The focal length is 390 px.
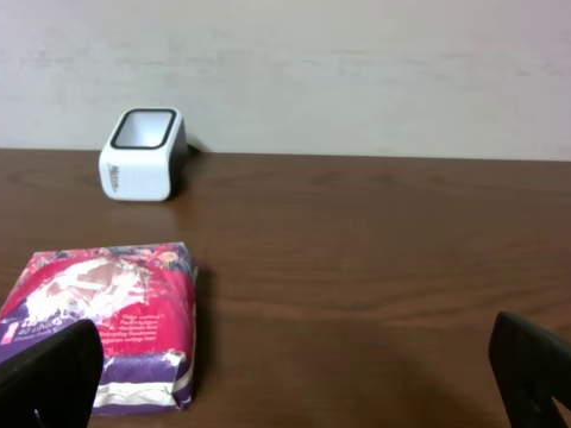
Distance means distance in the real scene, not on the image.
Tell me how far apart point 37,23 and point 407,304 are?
0.611 meters

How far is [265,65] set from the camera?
21.43 inches

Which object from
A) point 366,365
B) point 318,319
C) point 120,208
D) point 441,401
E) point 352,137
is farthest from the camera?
point 352,137

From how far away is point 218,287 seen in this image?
354 mm

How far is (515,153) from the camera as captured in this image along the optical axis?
0.578 m

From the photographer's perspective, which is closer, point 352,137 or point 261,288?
point 261,288

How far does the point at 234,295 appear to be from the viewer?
345mm

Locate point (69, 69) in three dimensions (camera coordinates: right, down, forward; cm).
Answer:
(-32.1, -21.5, 57.3)

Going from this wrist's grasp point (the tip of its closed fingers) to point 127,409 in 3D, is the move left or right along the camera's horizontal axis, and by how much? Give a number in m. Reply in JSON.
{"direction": "left", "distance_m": 0.102}

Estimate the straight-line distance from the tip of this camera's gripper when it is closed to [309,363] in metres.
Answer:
0.203

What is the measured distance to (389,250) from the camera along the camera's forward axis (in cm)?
39.7

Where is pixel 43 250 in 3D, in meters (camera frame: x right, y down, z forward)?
(-0.255, 0.038, 0.407)

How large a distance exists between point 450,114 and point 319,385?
0.446m

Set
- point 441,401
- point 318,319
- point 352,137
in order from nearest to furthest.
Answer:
point 441,401 < point 318,319 < point 352,137

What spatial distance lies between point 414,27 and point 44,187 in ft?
1.781

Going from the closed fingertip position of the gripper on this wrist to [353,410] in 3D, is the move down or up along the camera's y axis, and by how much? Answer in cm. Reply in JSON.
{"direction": "down", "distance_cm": 9.4}

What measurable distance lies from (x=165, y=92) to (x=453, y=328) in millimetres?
497

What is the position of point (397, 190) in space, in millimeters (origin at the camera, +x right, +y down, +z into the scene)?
(148, -30, 504)

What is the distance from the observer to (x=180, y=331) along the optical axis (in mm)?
239

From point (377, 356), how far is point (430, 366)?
0.037 m

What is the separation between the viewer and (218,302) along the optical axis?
33.8cm

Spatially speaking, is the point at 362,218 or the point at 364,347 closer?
the point at 364,347

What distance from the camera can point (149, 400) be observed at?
24.2cm

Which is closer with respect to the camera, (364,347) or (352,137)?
(364,347)

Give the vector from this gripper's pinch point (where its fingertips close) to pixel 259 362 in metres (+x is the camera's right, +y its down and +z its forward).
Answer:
(-0.019, 0.075, 0.190)

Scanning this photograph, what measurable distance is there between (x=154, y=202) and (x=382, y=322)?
12.56 inches

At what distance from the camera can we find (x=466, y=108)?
54.9 cm
